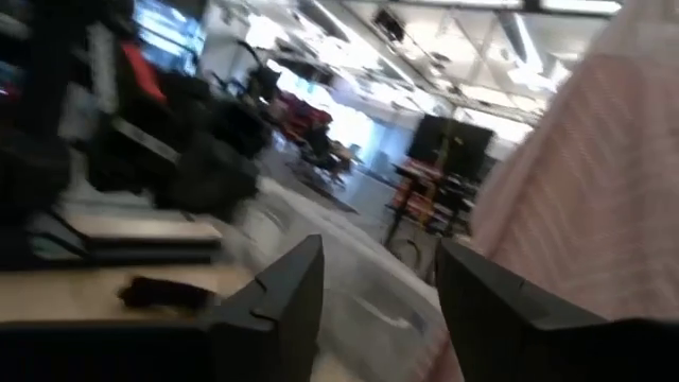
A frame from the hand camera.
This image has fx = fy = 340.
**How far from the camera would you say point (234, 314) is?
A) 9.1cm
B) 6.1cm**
B)

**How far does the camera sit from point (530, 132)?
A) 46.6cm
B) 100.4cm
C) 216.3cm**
B)

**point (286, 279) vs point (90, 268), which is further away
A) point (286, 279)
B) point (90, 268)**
B)

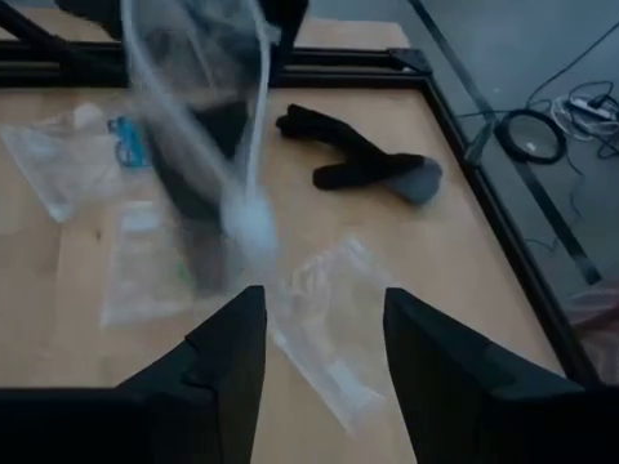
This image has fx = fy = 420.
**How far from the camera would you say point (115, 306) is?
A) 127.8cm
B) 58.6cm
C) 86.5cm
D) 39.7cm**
D)

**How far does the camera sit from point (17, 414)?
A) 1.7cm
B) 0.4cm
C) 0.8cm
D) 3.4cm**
D)

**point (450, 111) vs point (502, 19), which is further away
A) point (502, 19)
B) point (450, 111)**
A)

